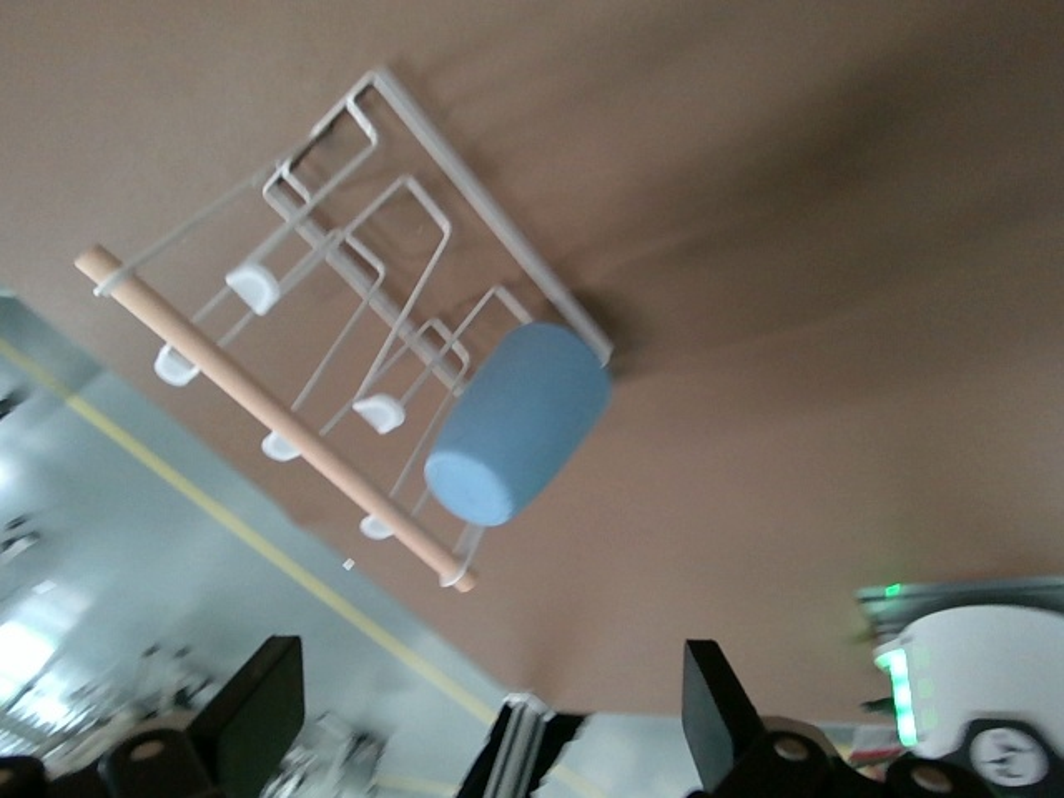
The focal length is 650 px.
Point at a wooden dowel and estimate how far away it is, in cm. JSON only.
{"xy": [265, 418], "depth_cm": 31.2}
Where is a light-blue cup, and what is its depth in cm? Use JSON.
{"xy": [516, 424], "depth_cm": 33.2}
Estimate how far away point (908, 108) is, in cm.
28.6
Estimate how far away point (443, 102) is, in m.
0.352
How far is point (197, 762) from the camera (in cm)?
10.1
